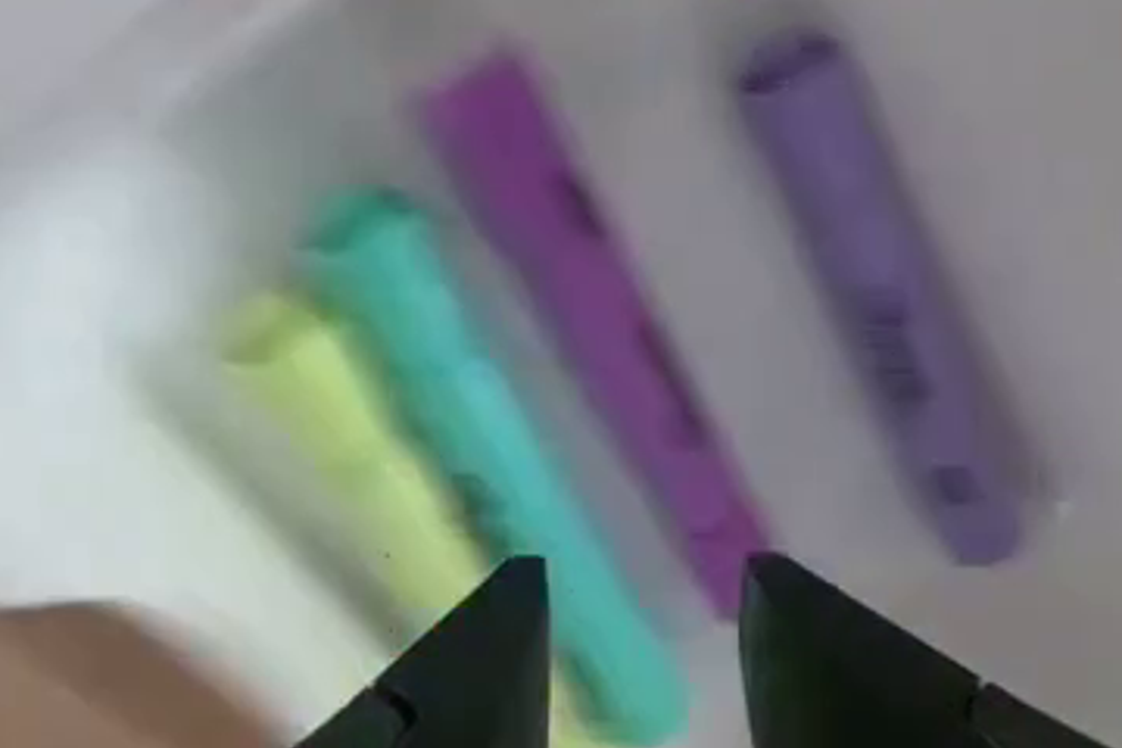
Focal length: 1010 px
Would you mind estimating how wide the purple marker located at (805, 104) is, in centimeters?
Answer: Just about 1.9 centimeters.
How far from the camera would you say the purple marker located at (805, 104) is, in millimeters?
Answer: Approximately 164 millimeters.
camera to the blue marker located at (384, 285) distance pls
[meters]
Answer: Estimated at 0.152 meters.
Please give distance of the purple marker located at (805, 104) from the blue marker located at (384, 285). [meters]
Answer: ~0.074 meters
